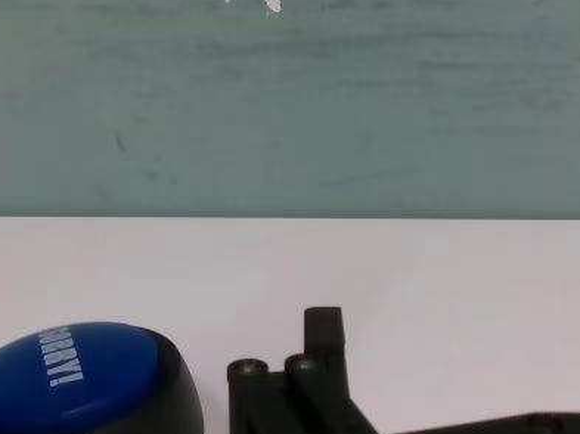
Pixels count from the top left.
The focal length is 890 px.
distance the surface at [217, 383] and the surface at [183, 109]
Looks like 0.209 m.
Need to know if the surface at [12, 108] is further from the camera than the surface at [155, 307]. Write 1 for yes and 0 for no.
1
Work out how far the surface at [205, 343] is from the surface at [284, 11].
My estimate is 0.192 m.
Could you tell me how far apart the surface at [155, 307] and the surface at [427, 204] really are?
0.165 m or so.
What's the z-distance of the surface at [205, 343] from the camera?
0.387 m from the camera.
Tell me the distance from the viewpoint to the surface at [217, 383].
That's 0.355 m.
